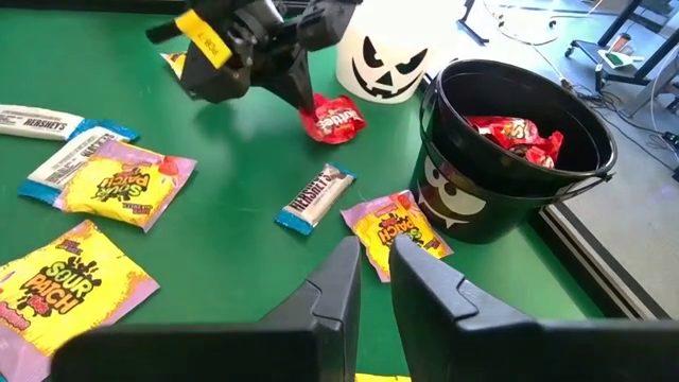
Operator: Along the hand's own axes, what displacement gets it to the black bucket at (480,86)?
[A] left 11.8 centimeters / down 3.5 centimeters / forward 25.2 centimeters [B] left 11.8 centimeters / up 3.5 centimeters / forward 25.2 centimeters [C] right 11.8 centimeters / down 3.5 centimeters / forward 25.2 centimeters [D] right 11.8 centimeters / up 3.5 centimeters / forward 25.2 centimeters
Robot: D
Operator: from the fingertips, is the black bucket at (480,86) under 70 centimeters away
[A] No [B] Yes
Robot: B
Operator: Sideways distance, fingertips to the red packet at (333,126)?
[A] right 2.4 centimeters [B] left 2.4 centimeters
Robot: B
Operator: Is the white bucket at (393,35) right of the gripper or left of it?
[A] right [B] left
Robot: A
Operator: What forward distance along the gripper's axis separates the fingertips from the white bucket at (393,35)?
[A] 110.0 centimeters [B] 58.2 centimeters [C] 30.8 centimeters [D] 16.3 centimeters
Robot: C
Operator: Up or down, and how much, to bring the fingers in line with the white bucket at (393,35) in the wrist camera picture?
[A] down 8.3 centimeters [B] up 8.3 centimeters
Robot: B
